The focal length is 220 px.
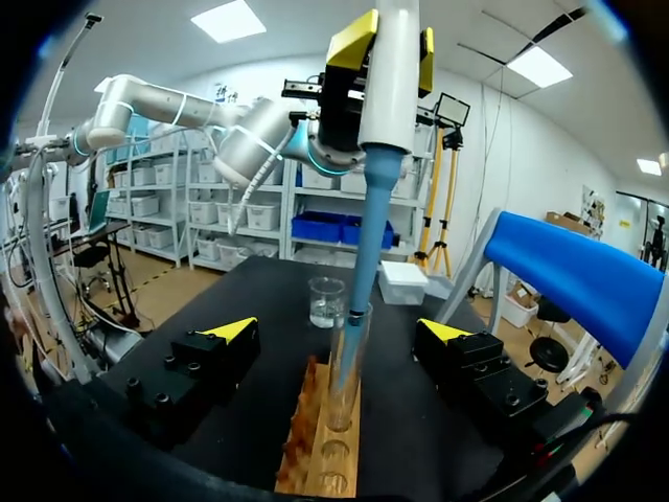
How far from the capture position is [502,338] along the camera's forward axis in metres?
1.398

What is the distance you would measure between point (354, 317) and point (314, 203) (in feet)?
7.573

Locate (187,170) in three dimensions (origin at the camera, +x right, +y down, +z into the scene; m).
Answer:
(-1.576, -0.764, 1.810)

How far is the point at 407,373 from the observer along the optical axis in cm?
29.6

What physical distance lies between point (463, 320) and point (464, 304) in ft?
0.272

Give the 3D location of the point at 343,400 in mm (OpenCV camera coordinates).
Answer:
(3, 104, 121)

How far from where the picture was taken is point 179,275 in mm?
1911

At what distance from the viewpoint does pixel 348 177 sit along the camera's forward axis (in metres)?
1.643

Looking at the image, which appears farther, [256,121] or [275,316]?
[275,316]

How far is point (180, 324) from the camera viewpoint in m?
0.326

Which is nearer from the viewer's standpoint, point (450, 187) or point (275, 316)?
point (275, 316)

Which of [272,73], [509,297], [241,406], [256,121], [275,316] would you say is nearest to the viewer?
[241,406]

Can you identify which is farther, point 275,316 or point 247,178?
point 275,316

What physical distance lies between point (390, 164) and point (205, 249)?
247.5cm

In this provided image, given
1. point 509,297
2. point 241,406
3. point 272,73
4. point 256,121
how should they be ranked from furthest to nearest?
point 272,73 → point 509,297 → point 256,121 → point 241,406

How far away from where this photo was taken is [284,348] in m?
0.335

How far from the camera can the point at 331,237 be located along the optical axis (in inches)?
69.80

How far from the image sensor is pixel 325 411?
15.3 centimetres

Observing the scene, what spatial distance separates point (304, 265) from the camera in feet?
2.317

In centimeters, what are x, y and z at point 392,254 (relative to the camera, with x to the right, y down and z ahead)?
(54.4, 10.4, 220.4)

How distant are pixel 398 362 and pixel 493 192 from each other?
261.4 centimetres

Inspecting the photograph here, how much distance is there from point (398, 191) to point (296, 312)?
1461 mm

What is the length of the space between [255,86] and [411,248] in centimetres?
254.2
